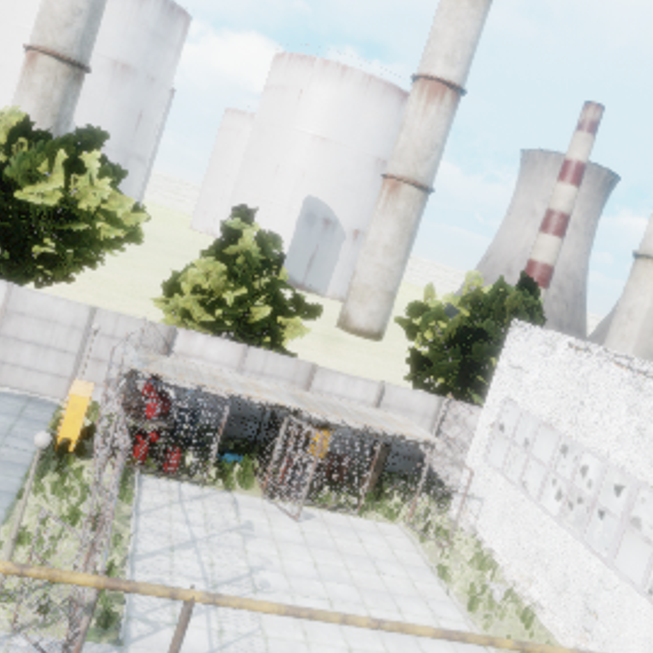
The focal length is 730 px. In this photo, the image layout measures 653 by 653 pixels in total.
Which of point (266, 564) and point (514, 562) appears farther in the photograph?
point (514, 562)

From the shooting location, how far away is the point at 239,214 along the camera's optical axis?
30965mm

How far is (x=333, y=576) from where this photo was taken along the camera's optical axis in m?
20.3

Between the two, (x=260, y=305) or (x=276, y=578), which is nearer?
(x=276, y=578)

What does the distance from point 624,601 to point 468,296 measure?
17.5 m

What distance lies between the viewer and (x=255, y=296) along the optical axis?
30324 mm

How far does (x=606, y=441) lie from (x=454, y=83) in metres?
60.7

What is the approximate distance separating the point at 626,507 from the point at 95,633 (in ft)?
43.5

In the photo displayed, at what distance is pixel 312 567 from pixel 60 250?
56.7 ft

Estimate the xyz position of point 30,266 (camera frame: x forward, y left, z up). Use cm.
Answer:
(2944, 1142, 237)

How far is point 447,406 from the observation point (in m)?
31.5

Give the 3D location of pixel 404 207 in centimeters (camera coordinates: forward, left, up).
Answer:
(7559, -830, 1248)

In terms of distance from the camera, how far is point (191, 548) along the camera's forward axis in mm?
19524

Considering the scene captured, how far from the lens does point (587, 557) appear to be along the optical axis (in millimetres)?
20078

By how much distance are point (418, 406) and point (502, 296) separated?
736 centimetres

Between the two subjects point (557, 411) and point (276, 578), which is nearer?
point (276, 578)

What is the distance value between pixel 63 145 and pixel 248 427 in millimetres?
13196

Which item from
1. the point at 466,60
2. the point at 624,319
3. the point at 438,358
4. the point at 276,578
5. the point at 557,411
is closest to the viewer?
the point at 276,578

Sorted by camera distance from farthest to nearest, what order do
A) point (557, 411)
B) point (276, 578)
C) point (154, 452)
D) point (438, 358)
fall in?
point (438, 358)
point (154, 452)
point (557, 411)
point (276, 578)

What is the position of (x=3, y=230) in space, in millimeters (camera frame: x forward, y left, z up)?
(29069, 12317, 3747)

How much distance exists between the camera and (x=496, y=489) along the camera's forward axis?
25555 mm

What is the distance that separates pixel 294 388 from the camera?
28.1 m

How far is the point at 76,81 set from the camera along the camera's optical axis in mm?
69252
